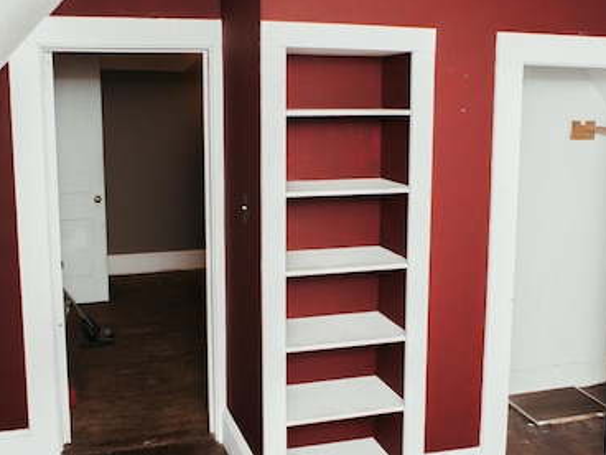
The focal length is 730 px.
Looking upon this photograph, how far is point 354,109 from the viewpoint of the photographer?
319cm

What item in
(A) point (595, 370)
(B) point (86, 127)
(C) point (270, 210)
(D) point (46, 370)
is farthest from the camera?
(B) point (86, 127)

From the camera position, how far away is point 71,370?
15.5 feet

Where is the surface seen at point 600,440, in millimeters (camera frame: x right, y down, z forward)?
(1563, 1121, 3820)

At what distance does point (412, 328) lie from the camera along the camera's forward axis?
321cm

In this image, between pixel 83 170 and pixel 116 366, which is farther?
pixel 83 170

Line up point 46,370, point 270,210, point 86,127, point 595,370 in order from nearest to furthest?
point 270,210
point 46,370
point 595,370
point 86,127

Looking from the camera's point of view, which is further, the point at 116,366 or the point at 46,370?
the point at 116,366

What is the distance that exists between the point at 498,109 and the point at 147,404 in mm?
2542

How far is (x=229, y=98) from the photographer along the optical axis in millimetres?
3428

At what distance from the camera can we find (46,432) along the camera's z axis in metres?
3.54

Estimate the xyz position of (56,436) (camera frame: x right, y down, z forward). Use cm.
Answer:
(-119, 101, 355)

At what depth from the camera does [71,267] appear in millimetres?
6210

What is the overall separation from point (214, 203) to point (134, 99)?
12.2ft

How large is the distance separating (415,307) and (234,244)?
0.91m

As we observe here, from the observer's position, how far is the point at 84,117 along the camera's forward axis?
593cm

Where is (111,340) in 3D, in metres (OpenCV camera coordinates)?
(-1.37, 0.81, 5.24)

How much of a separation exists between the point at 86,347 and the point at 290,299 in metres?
2.34

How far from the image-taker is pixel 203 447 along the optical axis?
12.3 feet

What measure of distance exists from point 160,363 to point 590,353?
9.01 ft

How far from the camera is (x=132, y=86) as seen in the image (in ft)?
22.8

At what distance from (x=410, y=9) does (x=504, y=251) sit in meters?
1.16

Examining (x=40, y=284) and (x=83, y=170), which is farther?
(x=83, y=170)
